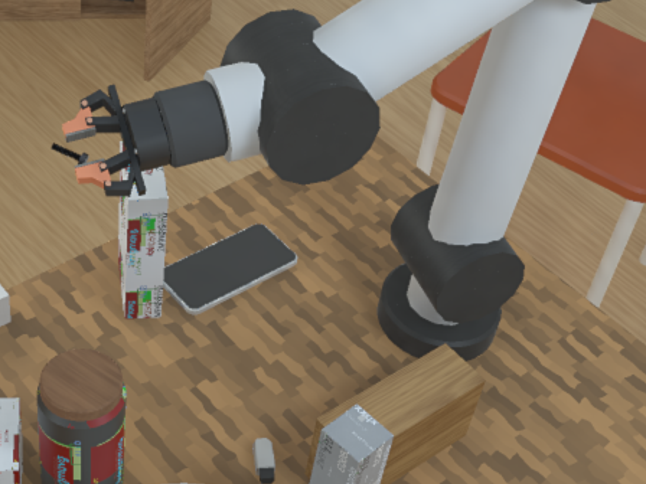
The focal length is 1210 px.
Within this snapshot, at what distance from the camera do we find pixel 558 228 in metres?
2.609

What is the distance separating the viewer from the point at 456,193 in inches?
46.25

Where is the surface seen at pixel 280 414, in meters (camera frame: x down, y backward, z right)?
(0.172, -1.211, -0.043)

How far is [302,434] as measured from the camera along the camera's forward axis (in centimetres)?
119.6

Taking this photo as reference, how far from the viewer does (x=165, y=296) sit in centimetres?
130.4

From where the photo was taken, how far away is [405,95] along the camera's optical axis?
9.442 ft

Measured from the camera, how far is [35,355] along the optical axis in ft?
4.007

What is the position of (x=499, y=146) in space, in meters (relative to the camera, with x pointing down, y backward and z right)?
(-0.088, -1.121, 0.161)

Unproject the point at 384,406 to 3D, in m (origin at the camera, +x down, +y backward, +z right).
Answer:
(0.153, -1.123, 0.057)

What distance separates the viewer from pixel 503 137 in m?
1.114

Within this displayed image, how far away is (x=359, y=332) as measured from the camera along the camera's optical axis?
4.283 ft

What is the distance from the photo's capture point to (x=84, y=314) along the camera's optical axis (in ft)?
4.164
